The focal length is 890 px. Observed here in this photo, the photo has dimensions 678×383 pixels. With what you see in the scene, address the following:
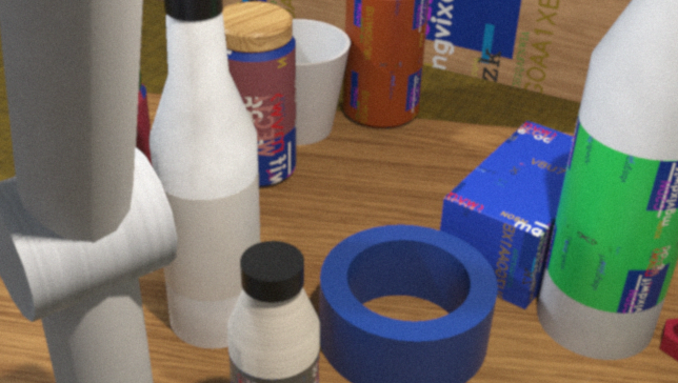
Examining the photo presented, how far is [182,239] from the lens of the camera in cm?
50.9

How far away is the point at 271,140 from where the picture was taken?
67.3cm

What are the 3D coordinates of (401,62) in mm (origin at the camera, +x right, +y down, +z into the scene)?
(52, -107, 740)

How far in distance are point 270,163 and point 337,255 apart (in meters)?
0.149

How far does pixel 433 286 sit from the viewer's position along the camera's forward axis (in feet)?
1.933

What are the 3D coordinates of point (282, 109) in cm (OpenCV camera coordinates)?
(-4.2, -6.1, 66.5)

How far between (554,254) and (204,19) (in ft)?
0.848

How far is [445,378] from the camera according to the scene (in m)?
0.523

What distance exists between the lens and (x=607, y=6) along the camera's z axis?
1012mm

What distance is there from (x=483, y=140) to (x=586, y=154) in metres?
0.273

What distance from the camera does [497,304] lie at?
0.597 meters

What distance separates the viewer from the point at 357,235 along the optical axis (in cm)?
57.7

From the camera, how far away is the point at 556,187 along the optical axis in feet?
1.974

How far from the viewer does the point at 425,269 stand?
585mm

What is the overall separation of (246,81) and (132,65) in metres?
0.355

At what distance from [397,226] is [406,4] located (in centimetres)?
21.3

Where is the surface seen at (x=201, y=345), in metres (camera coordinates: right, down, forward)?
(-0.086, 0.097, 0.556)
